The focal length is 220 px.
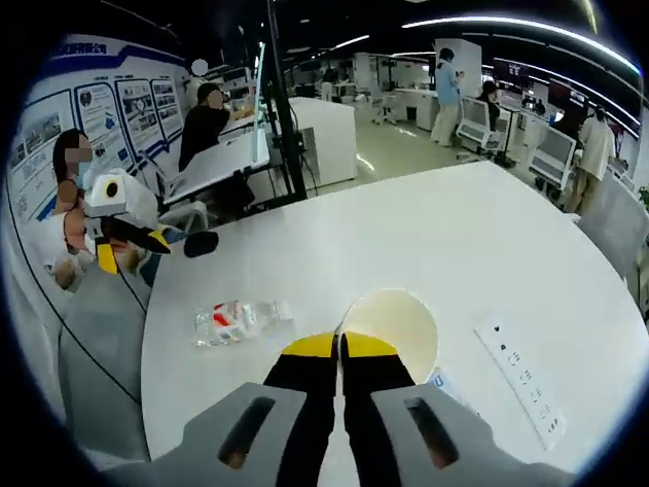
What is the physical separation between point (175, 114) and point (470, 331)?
14.979ft

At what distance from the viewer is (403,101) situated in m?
3.646

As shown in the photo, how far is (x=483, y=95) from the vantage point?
61.57 inches

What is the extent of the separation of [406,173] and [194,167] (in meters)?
2.126

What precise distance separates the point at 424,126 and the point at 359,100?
1.614m

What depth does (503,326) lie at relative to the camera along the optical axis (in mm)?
237

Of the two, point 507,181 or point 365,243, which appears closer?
point 365,243

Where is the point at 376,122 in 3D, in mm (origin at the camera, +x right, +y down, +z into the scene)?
(1068, -2515, 3903)

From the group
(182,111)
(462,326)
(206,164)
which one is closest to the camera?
(462,326)

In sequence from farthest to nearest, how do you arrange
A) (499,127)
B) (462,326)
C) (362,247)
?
(499,127)
(362,247)
(462,326)

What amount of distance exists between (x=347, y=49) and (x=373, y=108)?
1.801 metres

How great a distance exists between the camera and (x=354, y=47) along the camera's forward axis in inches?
138.63

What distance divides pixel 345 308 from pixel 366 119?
15.512 feet

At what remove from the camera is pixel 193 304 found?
0.349 meters

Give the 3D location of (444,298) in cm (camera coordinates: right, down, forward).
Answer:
(19.1, 9.0, 30.2)

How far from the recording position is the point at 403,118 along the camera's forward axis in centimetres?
385.2

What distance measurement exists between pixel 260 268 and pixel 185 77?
5.249 metres

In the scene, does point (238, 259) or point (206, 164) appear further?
point (206, 164)

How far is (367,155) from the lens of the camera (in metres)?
2.567

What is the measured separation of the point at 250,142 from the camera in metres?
0.533

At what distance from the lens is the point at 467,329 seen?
0.254 metres

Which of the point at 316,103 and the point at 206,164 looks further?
the point at 316,103

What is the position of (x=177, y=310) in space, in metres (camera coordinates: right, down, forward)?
(-0.288, 0.133, 0.339)
